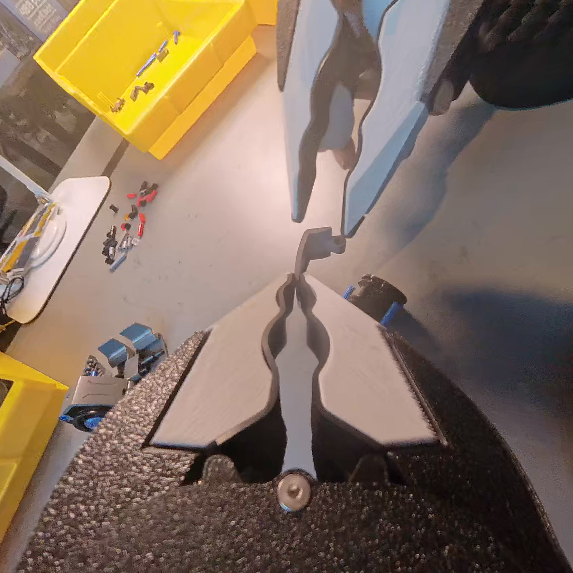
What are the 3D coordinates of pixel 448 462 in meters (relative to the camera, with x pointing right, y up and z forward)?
(0.034, -0.037, 0.056)

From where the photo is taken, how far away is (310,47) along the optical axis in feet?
0.486

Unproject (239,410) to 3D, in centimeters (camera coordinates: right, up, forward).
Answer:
(-1.1, -3.0, 7.0)

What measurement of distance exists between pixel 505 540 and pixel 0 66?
205.4 centimetres

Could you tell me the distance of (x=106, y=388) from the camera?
230 millimetres

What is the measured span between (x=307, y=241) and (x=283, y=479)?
124 mm

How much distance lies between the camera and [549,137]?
0.182m

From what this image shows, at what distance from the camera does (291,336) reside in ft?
0.689

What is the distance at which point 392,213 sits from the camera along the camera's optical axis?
8.37 inches

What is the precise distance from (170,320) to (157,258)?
0.083 metres

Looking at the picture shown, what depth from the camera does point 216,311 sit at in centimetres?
25.4

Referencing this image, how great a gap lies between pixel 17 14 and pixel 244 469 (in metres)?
0.700

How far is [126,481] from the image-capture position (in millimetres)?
56

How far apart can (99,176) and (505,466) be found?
56.6 cm

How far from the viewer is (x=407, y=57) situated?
0.125 metres

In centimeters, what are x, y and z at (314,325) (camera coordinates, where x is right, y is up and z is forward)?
(1.0, -1.5, 10.6)

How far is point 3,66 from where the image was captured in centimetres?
138.6
